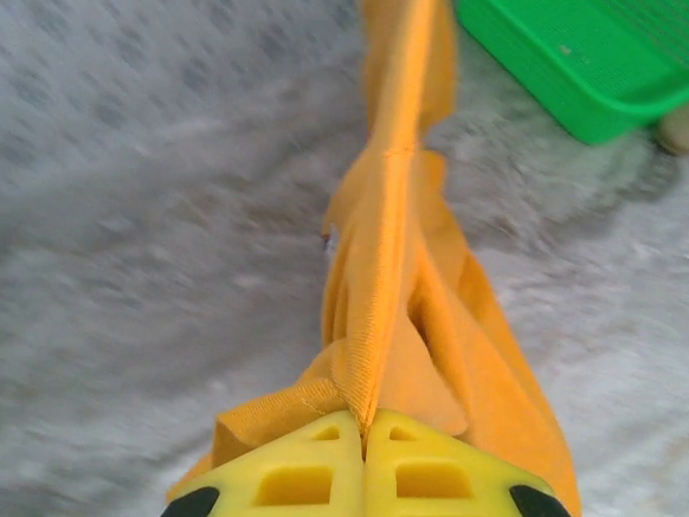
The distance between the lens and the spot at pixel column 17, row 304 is 19.6 in.
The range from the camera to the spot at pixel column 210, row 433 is 17.0 in.
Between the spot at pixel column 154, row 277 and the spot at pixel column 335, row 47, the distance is 16.4 in.
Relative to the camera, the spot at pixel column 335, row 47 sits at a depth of 26.7 in.
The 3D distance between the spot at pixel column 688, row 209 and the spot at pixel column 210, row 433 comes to 22.9 in.
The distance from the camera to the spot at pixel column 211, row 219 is 21.4 in.
